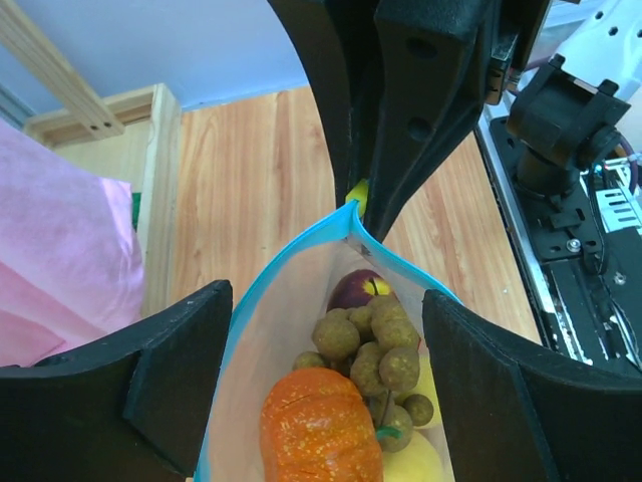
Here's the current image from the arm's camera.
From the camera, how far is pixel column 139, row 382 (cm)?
Approximately 7.8 cm.

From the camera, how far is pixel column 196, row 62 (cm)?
Approximately 62.3 cm.

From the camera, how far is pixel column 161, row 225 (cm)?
Approximately 49.3 cm.

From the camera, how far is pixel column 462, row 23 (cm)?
Approximately 8.0 cm.

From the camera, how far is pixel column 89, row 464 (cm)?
Approximately 6.7 cm.

